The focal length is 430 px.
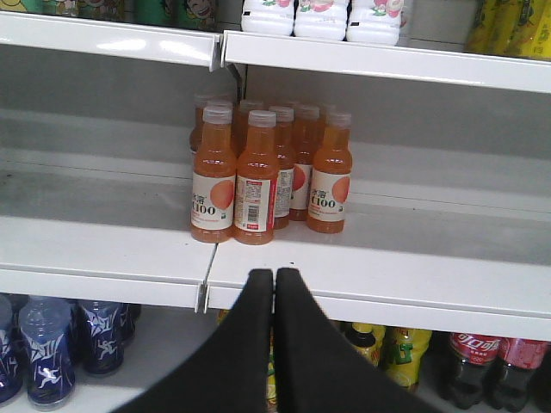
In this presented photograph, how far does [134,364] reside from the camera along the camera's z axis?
2.631 feet

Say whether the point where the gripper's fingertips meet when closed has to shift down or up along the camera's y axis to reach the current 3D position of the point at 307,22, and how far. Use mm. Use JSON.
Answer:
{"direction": "up", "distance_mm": 233}

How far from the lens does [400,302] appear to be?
0.545 metres

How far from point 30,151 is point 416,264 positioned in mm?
748

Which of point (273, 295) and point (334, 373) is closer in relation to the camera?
point (334, 373)

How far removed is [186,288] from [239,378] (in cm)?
49.2

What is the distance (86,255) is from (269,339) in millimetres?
553

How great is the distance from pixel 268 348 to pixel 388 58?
0.404 metres

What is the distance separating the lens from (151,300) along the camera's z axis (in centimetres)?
54.0

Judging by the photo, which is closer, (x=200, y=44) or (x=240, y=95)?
(x=200, y=44)

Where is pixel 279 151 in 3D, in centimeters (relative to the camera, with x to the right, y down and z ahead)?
(0.9, -6.4, 64.5)

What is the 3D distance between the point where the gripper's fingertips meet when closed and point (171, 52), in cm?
37.2

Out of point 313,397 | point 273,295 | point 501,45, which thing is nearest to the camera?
point 313,397

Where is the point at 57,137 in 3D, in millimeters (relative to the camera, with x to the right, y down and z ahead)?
(-422, -109, 839)

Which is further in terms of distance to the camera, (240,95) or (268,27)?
(240,95)

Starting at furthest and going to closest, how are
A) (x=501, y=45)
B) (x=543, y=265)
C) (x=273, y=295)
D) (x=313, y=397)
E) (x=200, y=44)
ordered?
(x=543, y=265)
(x=501, y=45)
(x=200, y=44)
(x=273, y=295)
(x=313, y=397)

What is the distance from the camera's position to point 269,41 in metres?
0.428

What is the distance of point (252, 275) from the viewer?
108 mm

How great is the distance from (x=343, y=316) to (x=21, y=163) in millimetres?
699

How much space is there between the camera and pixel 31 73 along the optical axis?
798 mm

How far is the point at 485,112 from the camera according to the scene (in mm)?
809

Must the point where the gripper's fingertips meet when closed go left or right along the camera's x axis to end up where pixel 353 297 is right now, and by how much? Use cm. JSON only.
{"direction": "right", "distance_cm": 10.2}

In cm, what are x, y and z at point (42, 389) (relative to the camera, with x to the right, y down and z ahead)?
(-36.3, 30.9, 67.4)

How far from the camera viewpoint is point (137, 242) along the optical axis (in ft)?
2.047

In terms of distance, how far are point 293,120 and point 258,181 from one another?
0.501ft

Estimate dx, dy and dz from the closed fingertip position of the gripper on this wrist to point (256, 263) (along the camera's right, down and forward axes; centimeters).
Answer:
(-2.3, 7.0, 47.8)

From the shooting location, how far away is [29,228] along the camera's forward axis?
24.96 inches
